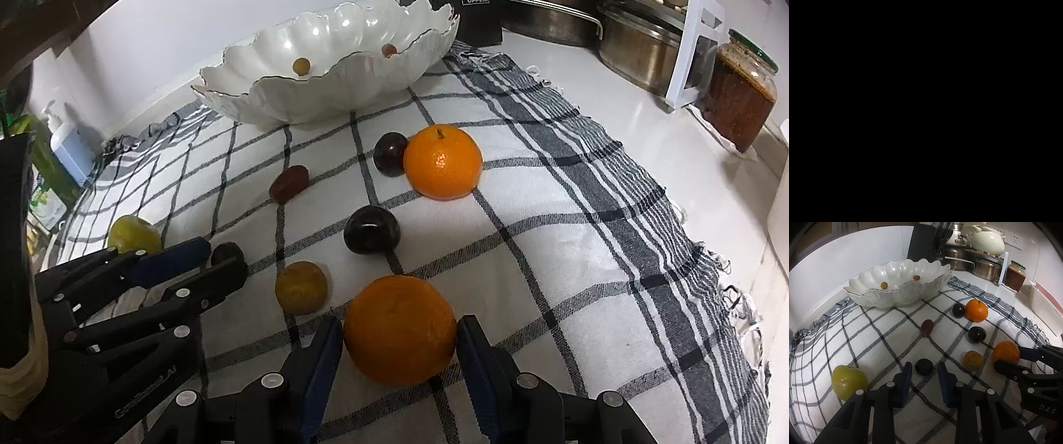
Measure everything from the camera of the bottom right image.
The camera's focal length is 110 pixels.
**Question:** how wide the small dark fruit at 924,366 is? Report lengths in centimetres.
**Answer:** Close to 2.3 cm.

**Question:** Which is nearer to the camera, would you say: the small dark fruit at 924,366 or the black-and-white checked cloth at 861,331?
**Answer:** The small dark fruit, it seems.

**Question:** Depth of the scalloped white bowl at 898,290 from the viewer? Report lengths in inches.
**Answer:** Somewhere near 5.8 in.

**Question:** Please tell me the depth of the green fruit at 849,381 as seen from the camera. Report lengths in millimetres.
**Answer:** It's about 81 mm away.

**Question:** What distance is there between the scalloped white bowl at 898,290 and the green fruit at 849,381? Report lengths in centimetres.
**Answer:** Roughly 14.1 cm.

